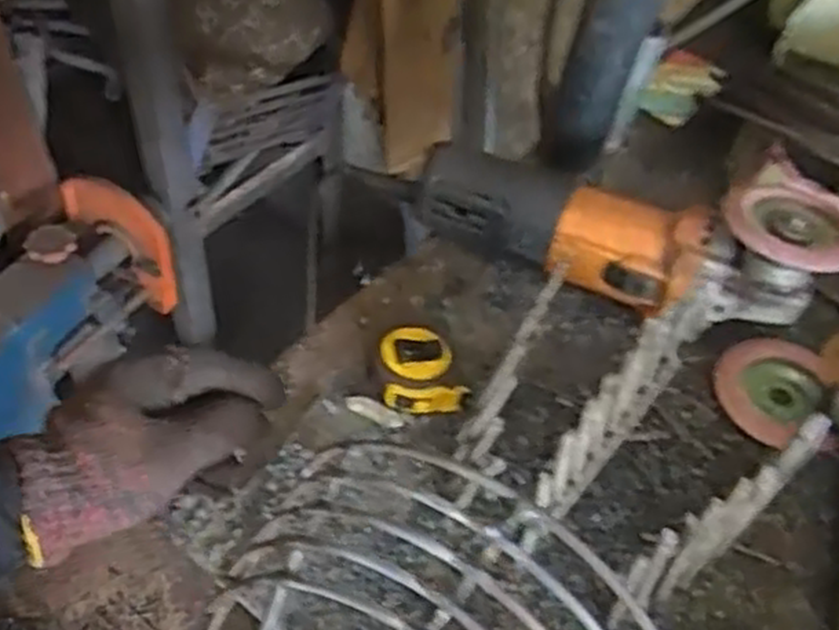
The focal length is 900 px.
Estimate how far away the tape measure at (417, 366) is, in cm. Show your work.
Endpoints: (381, 393), (470, 393)
Physical span: about 5.6 cm
Apparent span = 470 - 381 = 89 px
Distance = focal length * physical span / apparent span = 900 * 5.6 / 89 = 56.6 cm
